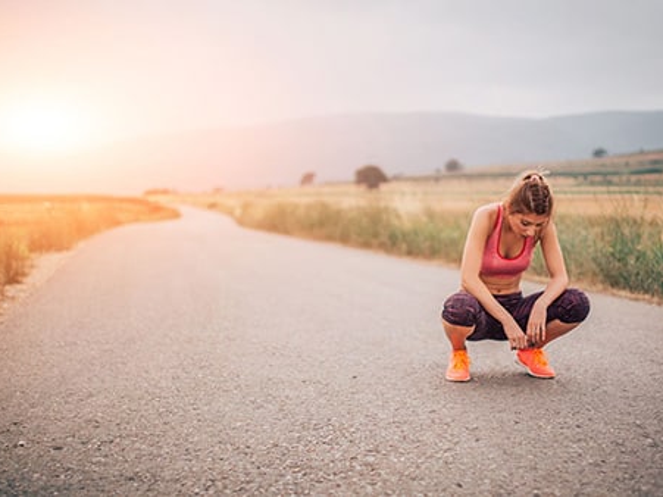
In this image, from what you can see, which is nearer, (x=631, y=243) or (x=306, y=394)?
(x=306, y=394)

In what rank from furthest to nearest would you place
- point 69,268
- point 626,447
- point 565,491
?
point 69,268
point 626,447
point 565,491

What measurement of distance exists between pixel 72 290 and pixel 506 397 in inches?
260

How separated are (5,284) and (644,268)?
30.8 ft

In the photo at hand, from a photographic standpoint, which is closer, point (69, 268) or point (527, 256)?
point (527, 256)

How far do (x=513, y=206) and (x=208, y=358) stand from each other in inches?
103

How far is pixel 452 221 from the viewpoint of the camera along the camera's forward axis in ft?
44.0

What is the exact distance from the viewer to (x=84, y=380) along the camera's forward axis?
13.0ft

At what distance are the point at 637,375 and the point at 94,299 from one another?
6.23 m

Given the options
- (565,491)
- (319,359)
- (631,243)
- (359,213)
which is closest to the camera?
(565,491)

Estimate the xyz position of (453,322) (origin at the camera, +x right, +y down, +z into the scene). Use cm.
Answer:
(82, 50, 388)

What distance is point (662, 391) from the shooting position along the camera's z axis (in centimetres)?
373

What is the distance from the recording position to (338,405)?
11.4ft

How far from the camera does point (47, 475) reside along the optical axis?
2518 mm

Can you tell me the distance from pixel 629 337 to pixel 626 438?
258 cm

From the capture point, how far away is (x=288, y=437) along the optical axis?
297cm

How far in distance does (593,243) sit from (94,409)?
7857mm

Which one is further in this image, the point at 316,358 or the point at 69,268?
the point at 69,268

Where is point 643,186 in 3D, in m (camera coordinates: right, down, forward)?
(5.02, -1.01, 9.43)

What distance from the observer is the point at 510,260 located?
389cm

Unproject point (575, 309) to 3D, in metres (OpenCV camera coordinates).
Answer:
(1.62, 0.41, 3.87)

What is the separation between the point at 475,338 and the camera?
4.13 metres

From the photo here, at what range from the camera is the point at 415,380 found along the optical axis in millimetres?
3972
